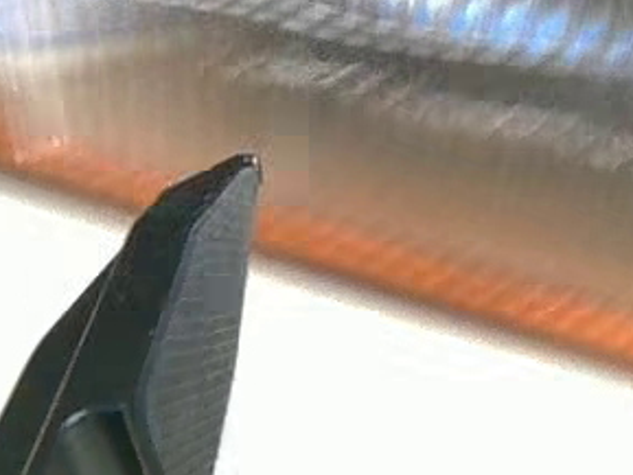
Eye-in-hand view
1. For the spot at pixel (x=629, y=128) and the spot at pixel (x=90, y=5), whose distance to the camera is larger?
When the spot at pixel (x=629, y=128) and the spot at pixel (x=90, y=5) are compared by camera distance, the farther is the spot at pixel (x=90, y=5).
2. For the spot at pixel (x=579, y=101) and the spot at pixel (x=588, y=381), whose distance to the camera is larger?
When the spot at pixel (x=579, y=101) and the spot at pixel (x=588, y=381) are compared by camera distance, the farther is the spot at pixel (x=588, y=381).
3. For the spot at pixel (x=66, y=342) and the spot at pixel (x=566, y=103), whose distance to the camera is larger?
When the spot at pixel (x=66, y=342) and the spot at pixel (x=566, y=103) are compared by camera distance, the farther is the spot at pixel (x=566, y=103).
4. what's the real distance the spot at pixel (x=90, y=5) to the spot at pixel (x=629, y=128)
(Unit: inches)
Straight-line distance, the spot at pixel (x=90, y=5) to the spot at pixel (x=629, y=128): 5.9 in.
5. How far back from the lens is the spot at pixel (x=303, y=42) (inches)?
The estimated depth of the spot at pixel (x=303, y=42) from the camera is 8.9 in.
